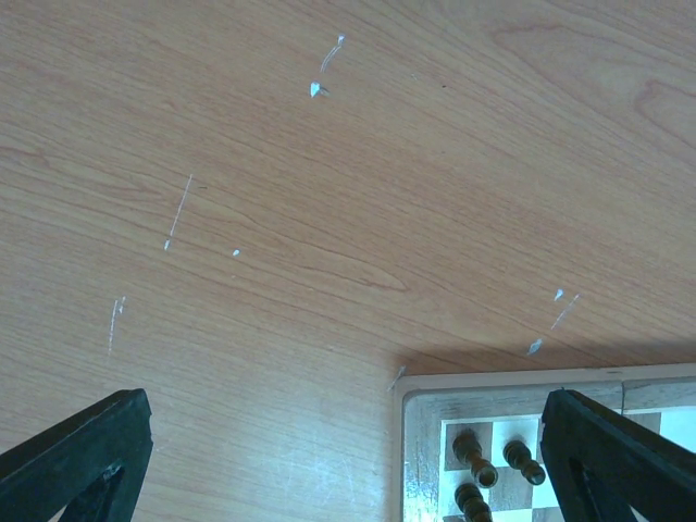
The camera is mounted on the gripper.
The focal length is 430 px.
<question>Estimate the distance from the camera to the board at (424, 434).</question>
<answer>The board at (424, 434) has a depth from the camera of 25.5 centimetres.</answer>
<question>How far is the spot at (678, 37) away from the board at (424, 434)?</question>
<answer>The distance of the spot at (678, 37) from the board at (424, 434) is about 30.2 centimetres.</answer>
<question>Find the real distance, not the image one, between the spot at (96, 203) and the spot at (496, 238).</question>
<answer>The vector from the spot at (96, 203) to the spot at (496, 238) has a length of 24.2 centimetres.</answer>
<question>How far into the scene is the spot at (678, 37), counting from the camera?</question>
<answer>The estimated depth of the spot at (678, 37) from the camera is 27.4 centimetres.</answer>
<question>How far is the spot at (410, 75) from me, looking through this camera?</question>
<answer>The range from the camera to the spot at (410, 75) is 25.5 centimetres.</answer>
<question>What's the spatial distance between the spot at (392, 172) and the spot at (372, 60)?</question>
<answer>The actual distance between the spot at (392, 172) and the spot at (372, 60) is close to 6.7 centimetres.</answer>
